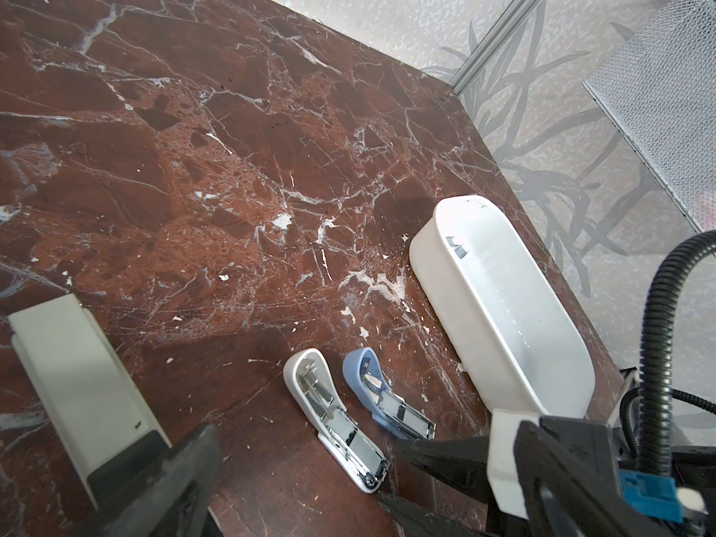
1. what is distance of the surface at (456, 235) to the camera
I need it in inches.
16.6 inches or so.
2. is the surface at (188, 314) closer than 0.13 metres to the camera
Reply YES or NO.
NO.
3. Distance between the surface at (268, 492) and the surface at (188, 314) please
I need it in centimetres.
11.9 centimetres
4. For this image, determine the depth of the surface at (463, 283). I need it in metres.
Somewhere near 0.288 metres.
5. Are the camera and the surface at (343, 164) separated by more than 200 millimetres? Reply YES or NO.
YES.
